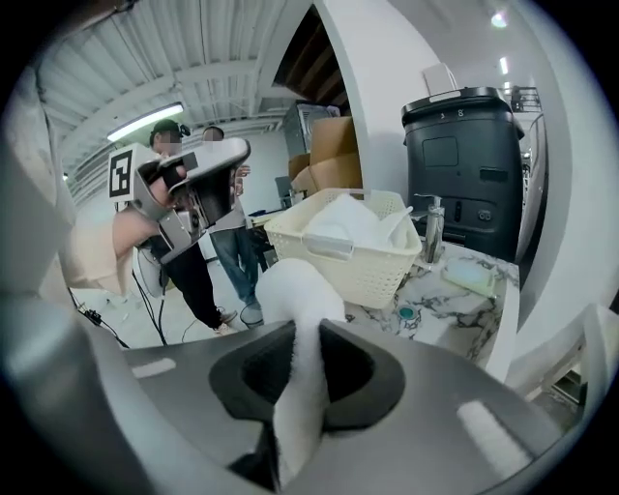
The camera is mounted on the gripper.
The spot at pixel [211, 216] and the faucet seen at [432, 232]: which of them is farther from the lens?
the faucet seen at [432, 232]
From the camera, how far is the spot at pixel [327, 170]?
88.2 centimetres
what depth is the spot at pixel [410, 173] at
62.5 centimetres
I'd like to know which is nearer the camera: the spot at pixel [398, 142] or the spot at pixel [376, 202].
the spot at pixel [376, 202]
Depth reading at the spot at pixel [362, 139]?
69.8 centimetres
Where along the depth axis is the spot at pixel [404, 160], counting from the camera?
81.7 centimetres
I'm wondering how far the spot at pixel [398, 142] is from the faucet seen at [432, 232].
85.4 centimetres
